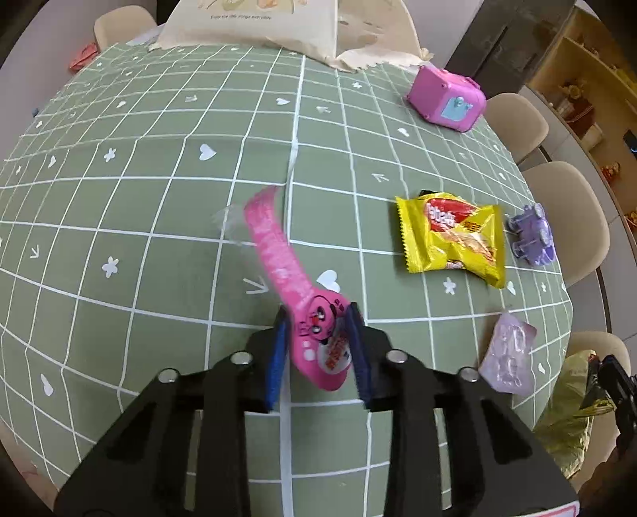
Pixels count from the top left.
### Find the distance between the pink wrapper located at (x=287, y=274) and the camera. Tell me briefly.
Looks like 105 mm.

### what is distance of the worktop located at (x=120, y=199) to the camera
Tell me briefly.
Somewhere near 133 mm.

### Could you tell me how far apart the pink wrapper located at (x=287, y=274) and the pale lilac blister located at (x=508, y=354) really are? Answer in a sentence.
They're about 208 mm apart.

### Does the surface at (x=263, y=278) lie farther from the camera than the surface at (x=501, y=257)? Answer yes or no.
no

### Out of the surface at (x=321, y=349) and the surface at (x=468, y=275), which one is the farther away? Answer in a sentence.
The surface at (x=468, y=275) sits farther back.

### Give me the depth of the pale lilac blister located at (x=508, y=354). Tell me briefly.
Somewhere near 155 mm.

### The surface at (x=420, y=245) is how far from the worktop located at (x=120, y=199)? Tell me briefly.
Best guess: 222 mm.

